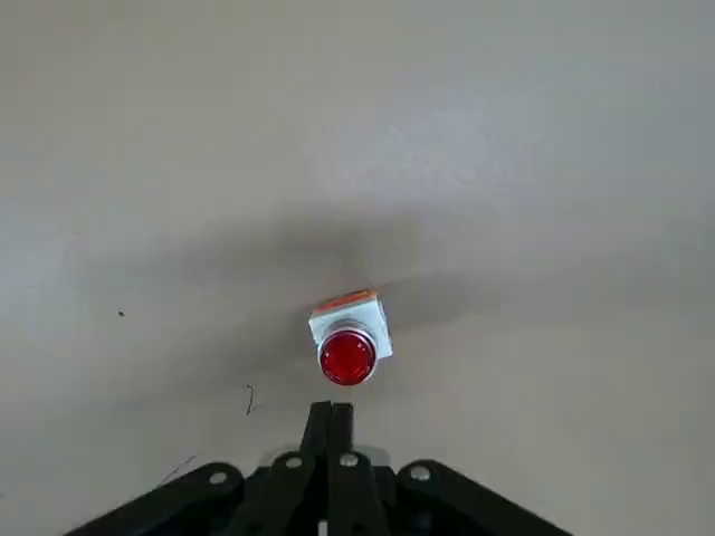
<question>how far is the point at column 27, row 217 from the point at column 83, row 321 in real life
A rough figure will do.</question>
<answer>7 cm</answer>
<question>how far away is the point at column 299, row 143 from the camera in this shot
A rough figure will do.</question>
<answer>25 cm</answer>
<question>What's the as-the-crow-flies distance from the point at column 30, row 314 to the point at column 35, row 270? A rough figure will do.</question>
<answer>3 cm</answer>
